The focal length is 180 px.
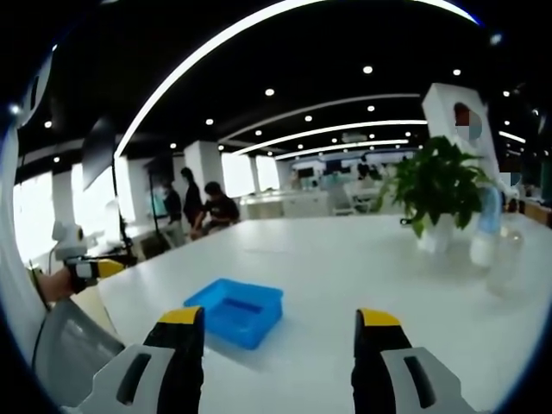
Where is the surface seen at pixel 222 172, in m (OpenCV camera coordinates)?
(-1.362, -1.165, 4.182)

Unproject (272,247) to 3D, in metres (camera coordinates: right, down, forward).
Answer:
(-0.022, 0.106, 0.739)

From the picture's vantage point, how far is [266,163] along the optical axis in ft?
16.289

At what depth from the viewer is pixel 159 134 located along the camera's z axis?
2971 mm

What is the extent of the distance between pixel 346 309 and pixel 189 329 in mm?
313

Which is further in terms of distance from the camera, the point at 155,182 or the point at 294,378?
the point at 155,182

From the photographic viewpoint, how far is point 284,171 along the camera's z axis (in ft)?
16.499

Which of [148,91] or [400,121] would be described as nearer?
[148,91]

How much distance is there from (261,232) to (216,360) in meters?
0.812

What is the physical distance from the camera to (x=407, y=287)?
30.7 centimetres

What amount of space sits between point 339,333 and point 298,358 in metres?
0.080

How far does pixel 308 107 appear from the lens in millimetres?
3158

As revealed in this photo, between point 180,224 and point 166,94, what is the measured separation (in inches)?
80.55

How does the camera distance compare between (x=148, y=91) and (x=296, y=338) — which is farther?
(x=148, y=91)

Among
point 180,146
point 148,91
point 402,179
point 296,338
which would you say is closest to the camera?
point 296,338

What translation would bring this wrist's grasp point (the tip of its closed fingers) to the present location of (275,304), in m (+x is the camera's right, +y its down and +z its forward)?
(-0.009, 0.081, 0.163)

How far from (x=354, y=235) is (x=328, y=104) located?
3.435 metres

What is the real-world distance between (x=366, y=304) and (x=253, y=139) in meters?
5.086

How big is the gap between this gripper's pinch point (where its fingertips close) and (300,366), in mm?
161

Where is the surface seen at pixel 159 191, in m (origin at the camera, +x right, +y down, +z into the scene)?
(-1.388, -0.342, 1.805)

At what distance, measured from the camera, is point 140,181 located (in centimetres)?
332.2

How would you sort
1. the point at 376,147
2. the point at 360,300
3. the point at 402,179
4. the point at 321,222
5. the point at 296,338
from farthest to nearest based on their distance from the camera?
the point at 376,147
the point at 321,222
the point at 402,179
the point at 360,300
the point at 296,338

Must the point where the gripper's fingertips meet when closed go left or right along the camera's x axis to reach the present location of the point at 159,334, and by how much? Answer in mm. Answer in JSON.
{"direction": "left", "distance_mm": 60}

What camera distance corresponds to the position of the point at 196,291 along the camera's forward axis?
0.437 m

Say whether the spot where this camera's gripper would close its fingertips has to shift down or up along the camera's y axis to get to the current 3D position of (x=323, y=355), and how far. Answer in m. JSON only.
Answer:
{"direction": "down", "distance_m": 0.135}

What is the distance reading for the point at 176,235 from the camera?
85.33 inches

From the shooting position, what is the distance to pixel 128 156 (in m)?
2.992
